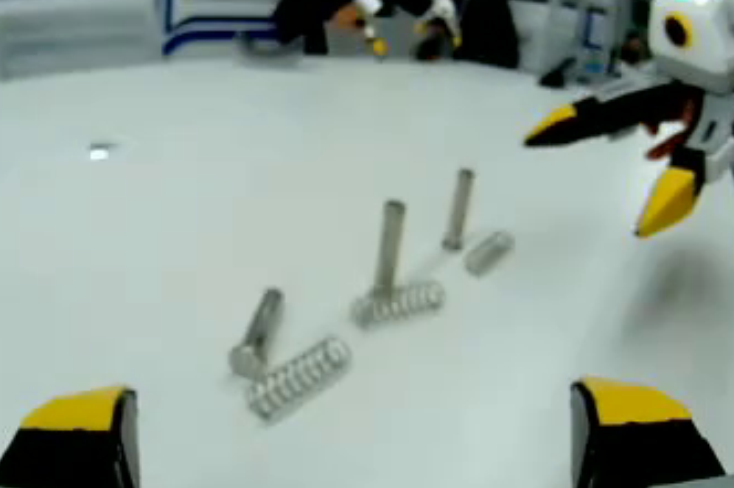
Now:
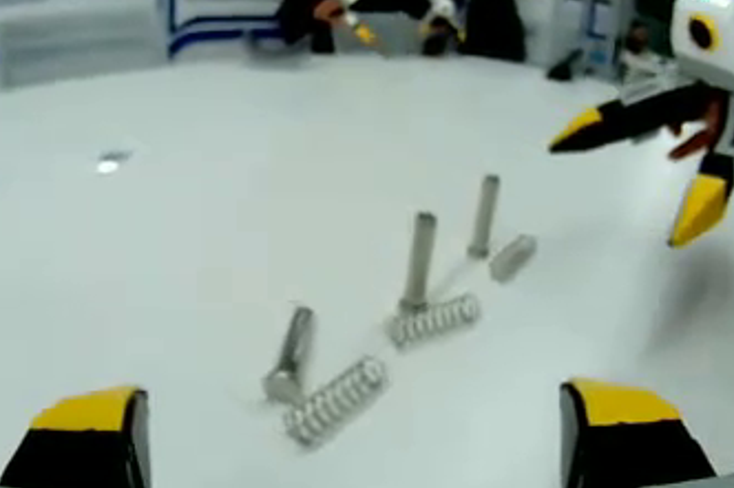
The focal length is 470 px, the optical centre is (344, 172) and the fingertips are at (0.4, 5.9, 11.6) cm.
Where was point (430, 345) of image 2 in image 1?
[393, 327]
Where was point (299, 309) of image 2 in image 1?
[269, 291]
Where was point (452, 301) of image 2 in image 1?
[418, 286]
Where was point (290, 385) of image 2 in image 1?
[255, 361]
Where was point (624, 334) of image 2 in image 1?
[597, 326]
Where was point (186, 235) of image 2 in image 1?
[169, 222]
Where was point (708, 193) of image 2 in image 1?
[677, 184]
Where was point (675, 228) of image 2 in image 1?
[642, 219]
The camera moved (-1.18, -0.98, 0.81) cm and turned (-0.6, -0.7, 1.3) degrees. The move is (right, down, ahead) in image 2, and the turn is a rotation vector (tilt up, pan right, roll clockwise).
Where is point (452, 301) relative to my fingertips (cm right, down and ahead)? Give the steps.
In image 1: (418, 286)
Lens distortion: small
With the camera's turn undone = (418, 286) rotated by (0.6, 0.7, -1.3) degrees = (426, 279)
Shift in x = 426 − 452 = -26 px
Pixels from centre = 426 − 344 = 82 px
Depth = (focal length × move right − pixels from centre × move ahead) / shift = (470 × (-1.18) − 82 × 0.81) / (-26) = (-554.6 − 66.42) / (-26) = -621.02 / (-26) = 23.9 cm
Right of the camera ≈ 5.7 cm
Down from the camera ≈ 6.9 cm
From the fingertips = (right, down, depth) − fingertips = (5.7, 6.9, 23.9) − (0.4, 5.9, 11.6) = (5.3, 1.0, 12.3) cm
Is that point where the fingertips would close? no
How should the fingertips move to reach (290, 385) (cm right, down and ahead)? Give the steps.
In image 1: (255, 361)
Lens distortion: too large to triangulate
Depth by eye ≈ 18.4 cm
Right of the camera ≈ -2.3 cm
Down from the camera ≈ 9.0 cm
From the fingertips = (right, down, depth) − fingertips = (-2.3, 9.0, 18.4) − (0.4, 5.9, 11.6) = (-2.7, 3.1, 6.8) cm
Is that point where the fingertips would close? no
